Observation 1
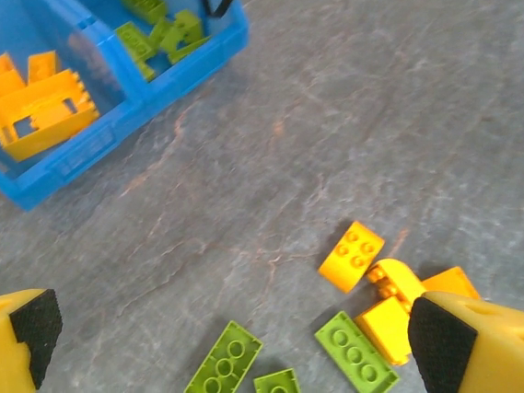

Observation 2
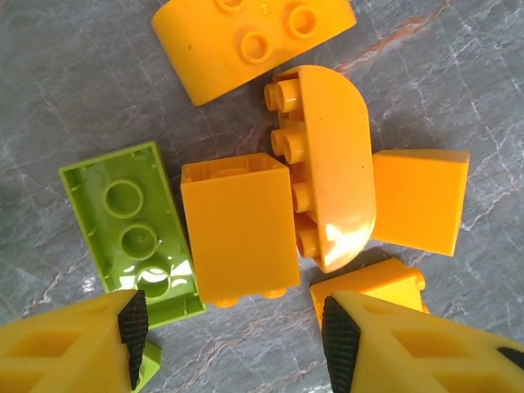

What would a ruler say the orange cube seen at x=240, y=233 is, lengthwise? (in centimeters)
4.5 cm, roughly.
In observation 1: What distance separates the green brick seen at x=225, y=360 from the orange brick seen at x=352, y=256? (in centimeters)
Approximately 13.9 cm.
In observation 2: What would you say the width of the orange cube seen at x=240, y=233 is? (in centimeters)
Close to 3.1 cm.
